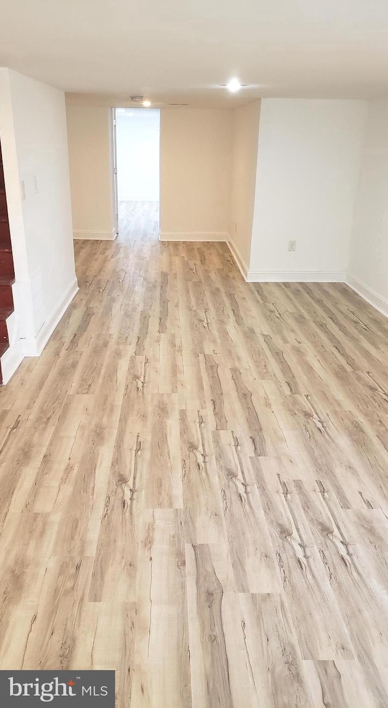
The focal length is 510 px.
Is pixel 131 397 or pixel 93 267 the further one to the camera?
pixel 93 267

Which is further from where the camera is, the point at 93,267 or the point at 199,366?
the point at 93,267

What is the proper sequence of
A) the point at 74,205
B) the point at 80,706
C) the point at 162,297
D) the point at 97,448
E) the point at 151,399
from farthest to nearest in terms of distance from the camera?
the point at 74,205, the point at 162,297, the point at 151,399, the point at 97,448, the point at 80,706

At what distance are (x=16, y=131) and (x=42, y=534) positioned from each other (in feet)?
8.23

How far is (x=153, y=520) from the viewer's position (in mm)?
2191

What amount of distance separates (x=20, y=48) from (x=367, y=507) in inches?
105

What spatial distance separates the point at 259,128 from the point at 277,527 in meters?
4.33

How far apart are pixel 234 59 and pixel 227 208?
542cm

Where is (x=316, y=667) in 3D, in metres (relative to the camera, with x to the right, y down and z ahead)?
(0.39, 0.99, 1.60)

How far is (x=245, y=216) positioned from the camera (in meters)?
6.23

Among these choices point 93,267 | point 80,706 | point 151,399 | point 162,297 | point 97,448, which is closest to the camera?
point 80,706

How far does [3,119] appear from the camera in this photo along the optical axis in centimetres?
318

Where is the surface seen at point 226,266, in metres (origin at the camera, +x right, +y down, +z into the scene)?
(0.42, -1.13, 6.56)

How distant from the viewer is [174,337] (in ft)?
13.8

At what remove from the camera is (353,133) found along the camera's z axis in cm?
528

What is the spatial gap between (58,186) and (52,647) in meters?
3.85

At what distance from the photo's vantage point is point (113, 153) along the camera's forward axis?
7.70 m

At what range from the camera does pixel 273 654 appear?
1.63m

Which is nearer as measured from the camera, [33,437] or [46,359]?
[33,437]

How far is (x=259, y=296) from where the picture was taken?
5.35 m

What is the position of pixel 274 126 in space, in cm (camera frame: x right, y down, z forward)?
(82, -234, 521)

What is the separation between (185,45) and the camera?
7.26 feet

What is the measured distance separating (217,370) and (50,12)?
2.39m
